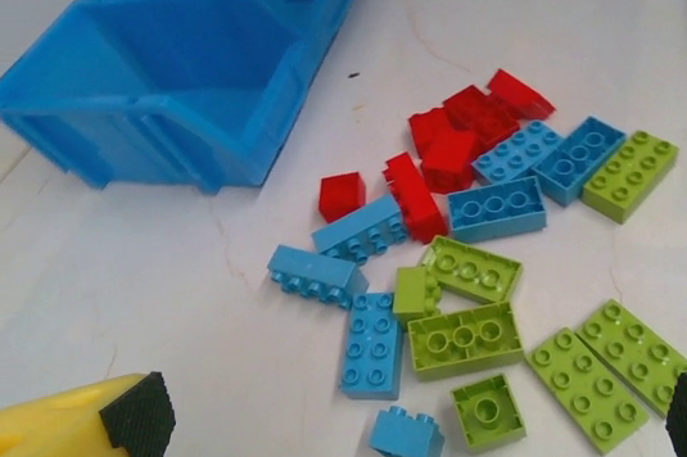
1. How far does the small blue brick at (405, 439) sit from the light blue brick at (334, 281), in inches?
Best guess: 4.3 in.
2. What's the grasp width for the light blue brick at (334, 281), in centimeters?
Approximately 2.9 cm.
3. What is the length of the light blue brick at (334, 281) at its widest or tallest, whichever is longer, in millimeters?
Approximately 70 mm.
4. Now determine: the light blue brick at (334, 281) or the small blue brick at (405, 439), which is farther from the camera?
The more distant is the light blue brick.
